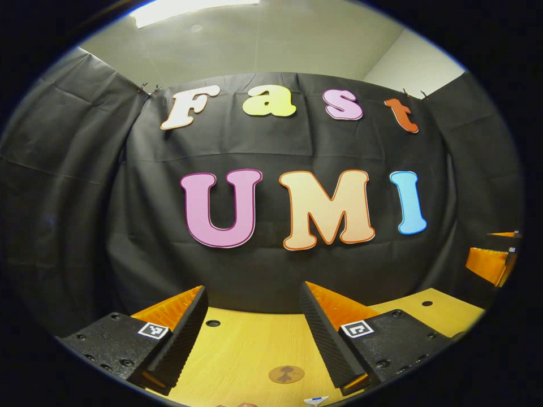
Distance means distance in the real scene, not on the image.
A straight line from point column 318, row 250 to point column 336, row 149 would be forty-six centimetres long.
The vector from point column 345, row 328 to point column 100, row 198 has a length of ninety-four centimetres.
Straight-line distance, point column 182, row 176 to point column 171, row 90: eighty-one centimetres.
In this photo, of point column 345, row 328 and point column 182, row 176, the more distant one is point column 182, row 176.
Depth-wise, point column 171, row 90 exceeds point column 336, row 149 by sixteen centimetres.
